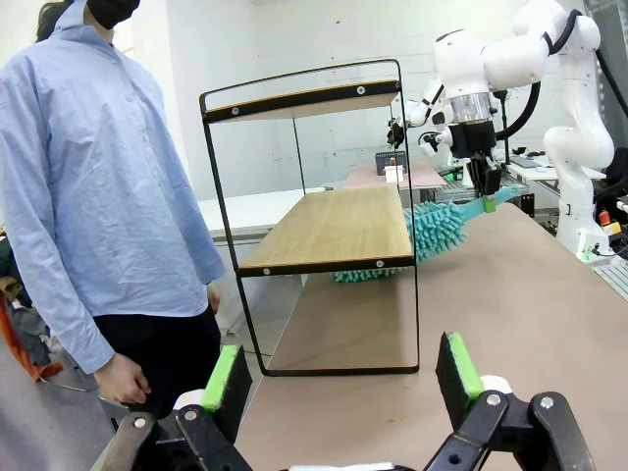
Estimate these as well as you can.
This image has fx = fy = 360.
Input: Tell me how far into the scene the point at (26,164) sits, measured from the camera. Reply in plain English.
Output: That's 1.3ft.
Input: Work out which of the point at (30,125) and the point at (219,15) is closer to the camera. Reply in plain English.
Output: Closer: the point at (30,125)
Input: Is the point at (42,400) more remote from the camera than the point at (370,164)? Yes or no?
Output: no
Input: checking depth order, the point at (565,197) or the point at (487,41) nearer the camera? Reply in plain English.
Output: The point at (565,197) is nearer the lens.
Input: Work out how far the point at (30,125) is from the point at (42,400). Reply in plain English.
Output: About 6.5ft.
